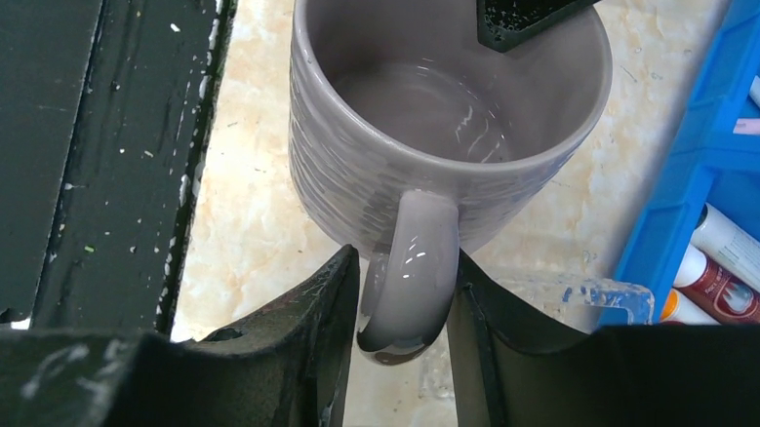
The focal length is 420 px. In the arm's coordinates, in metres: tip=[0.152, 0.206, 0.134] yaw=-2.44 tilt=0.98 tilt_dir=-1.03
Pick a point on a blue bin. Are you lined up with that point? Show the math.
Blue bin: pixel (756, 174)
Spot straight below the gripper: (358, 244)
Offset right in the image ≈ 0.222 m
Offset up in the image ≈ 0.043 m
Image right, in the arm's axes = (cos(yaw), sin(yaw)) = (cos(-2.44), sin(-2.44)) = (-0.764, -0.645)
Image up, in the arm's axes = (-sin(yaw), cos(yaw)) = (0.645, -0.764)
Move = offset right × image right + offset up × image up = 0.222 × (-0.764, -0.645) + 0.043 × (0.645, -0.764) = (-0.142, -0.176) m
Target = tip + move = (0.152, 0.206) + (-0.142, -0.176) = (0.010, 0.030) m
Distance to move = √((-0.142)² + (-0.176)²) = 0.226 m
Lined up (within 0.02 m)? 0.226 ≥ 0.02, so no
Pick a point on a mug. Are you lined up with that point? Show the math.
Mug: pixel (440, 124)
Spot straight below the gripper: (358, 244)
Offset right in the image ≈ 0.019 m
Offset up in the image ≈ 0.052 m
Image right, in the arm's axes = (cos(yaw), sin(yaw)) = (cos(-2.44), sin(-2.44)) = (-0.764, -0.645)
Image up, in the arm's axes = (-sin(yaw), cos(yaw)) = (0.645, -0.764)
Move = offset right × image right + offset up × image up = 0.019 × (-0.764, -0.645) + 0.052 × (0.645, -0.764) = (0.019, -0.052) m
Target = tip + move = (0.152, 0.206) + (0.019, -0.052) = (0.171, 0.154) m
Distance to move = √(0.019² + (-0.052)²) = 0.055 m
Lined up (within 0.02 m)? 0.055 ≥ 0.02, so no
